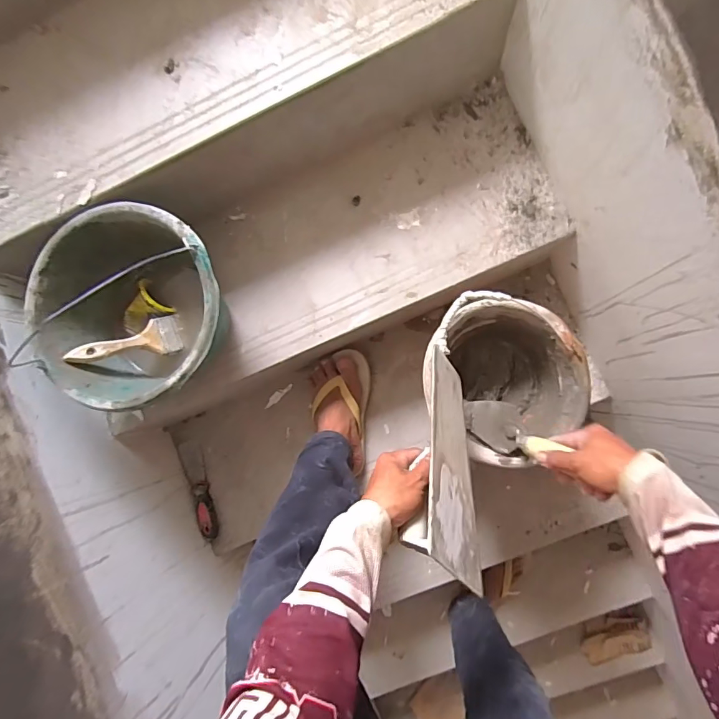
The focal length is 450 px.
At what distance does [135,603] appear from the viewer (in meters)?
0.672

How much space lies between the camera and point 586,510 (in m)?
0.969

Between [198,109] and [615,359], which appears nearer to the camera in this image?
[198,109]

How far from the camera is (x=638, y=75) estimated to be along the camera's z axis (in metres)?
0.441

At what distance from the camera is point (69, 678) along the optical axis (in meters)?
0.527

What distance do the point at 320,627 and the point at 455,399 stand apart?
323mm

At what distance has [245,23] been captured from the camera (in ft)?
1.953

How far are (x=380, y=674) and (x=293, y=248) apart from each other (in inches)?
44.07

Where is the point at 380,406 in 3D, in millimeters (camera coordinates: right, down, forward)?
(42, 94, 890)

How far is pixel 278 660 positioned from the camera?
0.359 meters

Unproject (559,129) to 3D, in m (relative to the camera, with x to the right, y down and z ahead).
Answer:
(0.277, -0.318, 0.620)

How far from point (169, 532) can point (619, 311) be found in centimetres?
83.9

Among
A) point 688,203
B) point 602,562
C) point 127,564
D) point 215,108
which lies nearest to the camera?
point 688,203

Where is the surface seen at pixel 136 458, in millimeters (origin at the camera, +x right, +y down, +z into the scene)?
(-391, 173, 785)

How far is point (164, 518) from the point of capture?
80.9 cm

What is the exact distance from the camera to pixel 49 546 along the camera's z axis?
57.6 cm

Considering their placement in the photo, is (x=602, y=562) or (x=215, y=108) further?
(x=602, y=562)

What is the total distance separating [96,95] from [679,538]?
0.870 meters

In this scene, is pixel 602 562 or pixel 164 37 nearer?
pixel 164 37

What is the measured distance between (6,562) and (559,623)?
1235mm

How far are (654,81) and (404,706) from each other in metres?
1.613

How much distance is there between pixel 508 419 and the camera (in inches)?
27.27

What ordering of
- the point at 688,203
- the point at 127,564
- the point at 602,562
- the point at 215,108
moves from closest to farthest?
the point at 688,203, the point at 215,108, the point at 127,564, the point at 602,562
